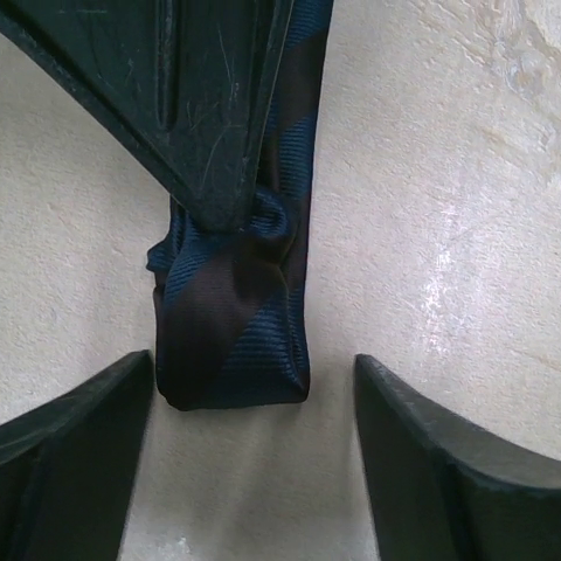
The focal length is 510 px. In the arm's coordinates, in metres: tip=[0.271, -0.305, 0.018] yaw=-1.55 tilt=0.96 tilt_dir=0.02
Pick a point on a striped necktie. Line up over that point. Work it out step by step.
Striped necktie: pixel (230, 275)
Spot straight below the gripper: (251, 365)
Error right in the image: about -0.005 m
Error up in the image: about 0.023 m
Image right, in the arm's axes = (cos(yaw), sin(yaw)) = (cos(-1.55), sin(-1.55)) = (0.021, -1.000)
Image up, in the arm's axes = (-sin(yaw), cos(yaw)) = (1.000, 0.021)
Move = error right * image right + error up * image up = -0.005 * (0.021, -1.000) + 0.023 * (1.000, 0.021) = (0.023, 0.005) m
Goal = tip + move = (0.271, -0.305) + (0.023, 0.005) = (0.294, -0.300) m
Length of the move = sqrt(0.023^2 + 0.005^2) = 0.024 m
Lined up already (within 0.02 m)? 0.024 >= 0.02, so no
